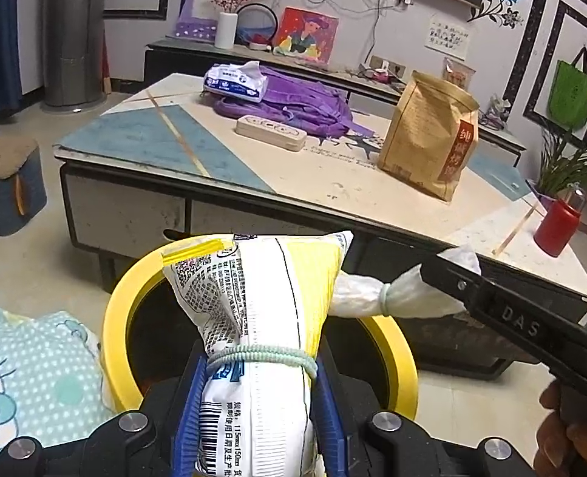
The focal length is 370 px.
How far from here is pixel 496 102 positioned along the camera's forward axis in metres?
1.84

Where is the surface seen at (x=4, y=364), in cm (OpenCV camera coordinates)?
(-16.9, 7.2, 16.2)

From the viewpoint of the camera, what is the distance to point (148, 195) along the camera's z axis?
2.247ft

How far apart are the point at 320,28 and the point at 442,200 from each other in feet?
4.78

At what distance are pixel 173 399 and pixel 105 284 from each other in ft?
3.10

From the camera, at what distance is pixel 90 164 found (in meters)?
0.65

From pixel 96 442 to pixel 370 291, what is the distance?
215mm

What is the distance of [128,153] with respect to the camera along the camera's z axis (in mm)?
673

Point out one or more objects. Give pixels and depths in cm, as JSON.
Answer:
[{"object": "banded yellow-white snack bag", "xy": [256, 369], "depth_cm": 9.1}]

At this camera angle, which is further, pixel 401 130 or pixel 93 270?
pixel 93 270

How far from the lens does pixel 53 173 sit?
4.247 ft

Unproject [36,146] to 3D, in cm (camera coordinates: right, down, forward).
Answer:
(-84.9, -32.8, 101.2)

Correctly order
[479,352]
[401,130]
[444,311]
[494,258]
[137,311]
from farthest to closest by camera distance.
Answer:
[479,352] > [401,130] > [494,258] > [137,311] > [444,311]

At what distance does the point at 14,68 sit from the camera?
144.1 centimetres

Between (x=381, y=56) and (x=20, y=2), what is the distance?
81.27 inches

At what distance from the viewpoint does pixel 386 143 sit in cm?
80.0

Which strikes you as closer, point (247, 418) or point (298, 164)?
point (247, 418)

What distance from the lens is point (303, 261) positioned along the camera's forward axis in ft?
0.39
